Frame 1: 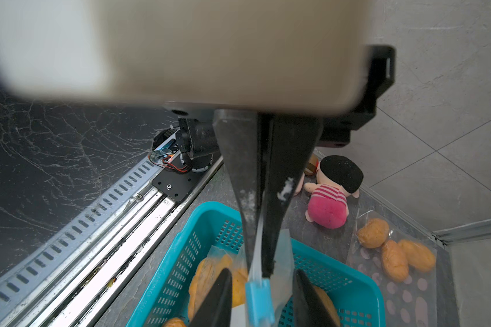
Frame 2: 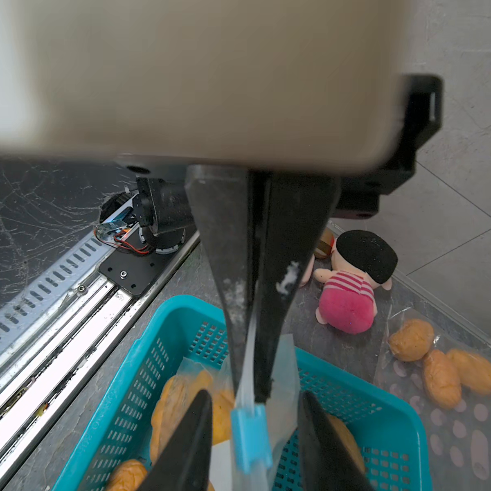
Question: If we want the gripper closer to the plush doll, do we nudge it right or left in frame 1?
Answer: right

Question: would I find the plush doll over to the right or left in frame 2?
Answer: right

